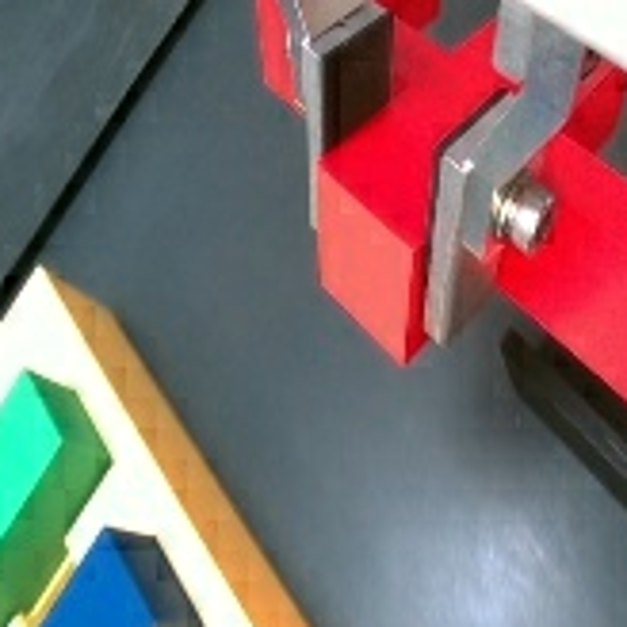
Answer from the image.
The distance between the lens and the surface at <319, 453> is 0.28 meters.
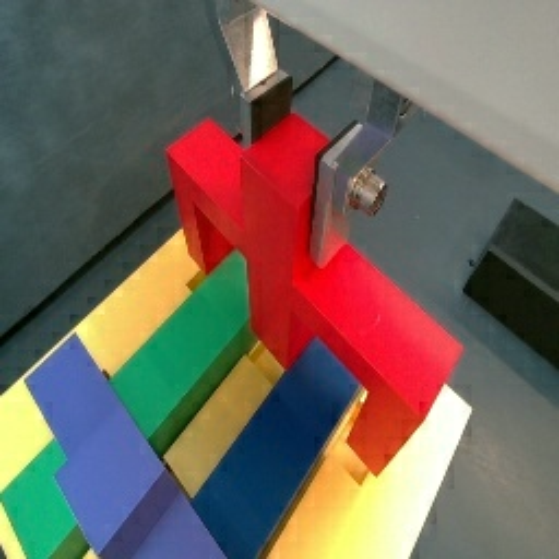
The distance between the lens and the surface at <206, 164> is 0.18 meters.
